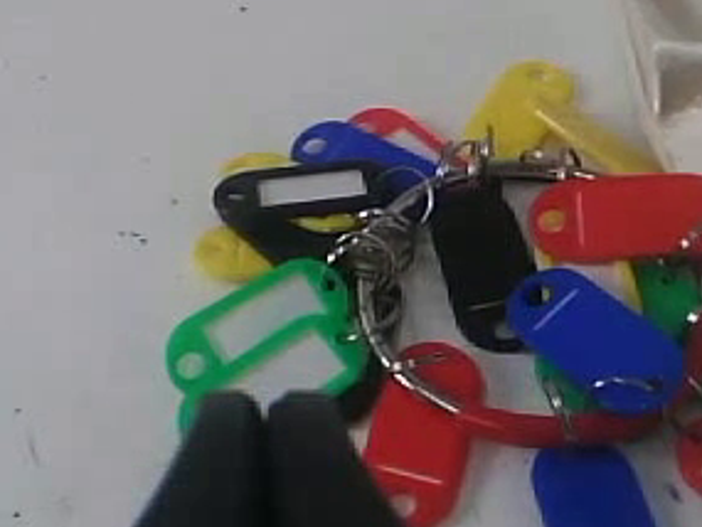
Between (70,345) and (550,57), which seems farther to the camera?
(550,57)

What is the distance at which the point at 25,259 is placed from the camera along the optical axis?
1.048 ft

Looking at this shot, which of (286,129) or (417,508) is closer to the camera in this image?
(417,508)

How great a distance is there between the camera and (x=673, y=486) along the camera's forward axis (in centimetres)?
27.4

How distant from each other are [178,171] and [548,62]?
0.115 m

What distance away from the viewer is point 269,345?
29.1cm

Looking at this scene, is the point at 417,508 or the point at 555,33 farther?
the point at 555,33

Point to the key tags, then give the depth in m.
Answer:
(520, 313), 0.290 m

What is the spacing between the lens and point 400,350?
295 millimetres

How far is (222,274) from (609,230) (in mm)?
96

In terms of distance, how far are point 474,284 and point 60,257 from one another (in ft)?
0.358

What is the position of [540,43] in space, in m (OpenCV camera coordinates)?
(0.058, -0.068, 0.375)

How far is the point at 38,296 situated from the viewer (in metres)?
0.311

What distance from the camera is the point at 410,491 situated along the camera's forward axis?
27.0cm

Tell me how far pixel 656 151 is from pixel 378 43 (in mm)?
96

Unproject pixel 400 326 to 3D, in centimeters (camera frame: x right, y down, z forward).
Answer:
(1.2, 1.5, 30.1)

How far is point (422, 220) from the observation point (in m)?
0.314

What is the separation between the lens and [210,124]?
35.4 centimetres
